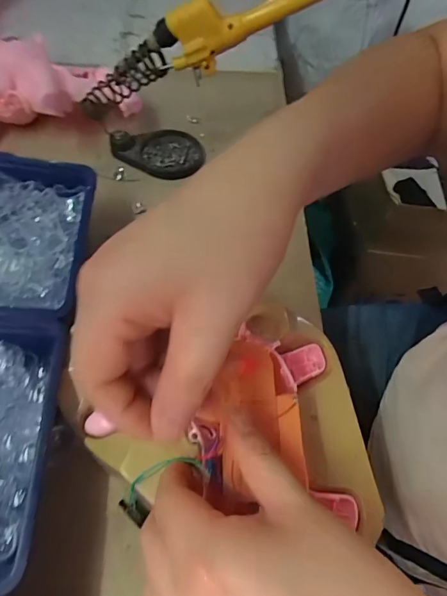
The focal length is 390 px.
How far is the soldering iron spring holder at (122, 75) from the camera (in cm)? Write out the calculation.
Edges: (86, 112), (162, 52)
Real size ≈ 8.9 cm
Apparent size = √((162 - 86)² + (112 - 52)²) = 97 px
Distance from the camera = focal length · real size / apparent size = 390 · 8.9 / 97 = 35.8 cm
